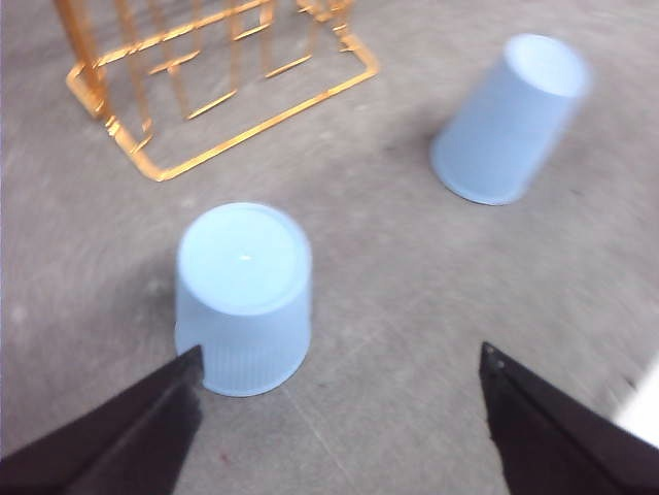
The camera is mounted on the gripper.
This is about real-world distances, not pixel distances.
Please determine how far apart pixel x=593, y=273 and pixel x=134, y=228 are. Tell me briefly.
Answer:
That's roughly 35.0cm.
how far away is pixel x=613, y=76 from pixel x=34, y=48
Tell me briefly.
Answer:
I'd say 55.2cm.
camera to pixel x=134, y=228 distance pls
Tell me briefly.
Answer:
Approximately 32.5cm.
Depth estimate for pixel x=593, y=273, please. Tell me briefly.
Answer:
I'd say 37.7cm.
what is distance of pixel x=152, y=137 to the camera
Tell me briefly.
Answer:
Looks like 36.1cm.
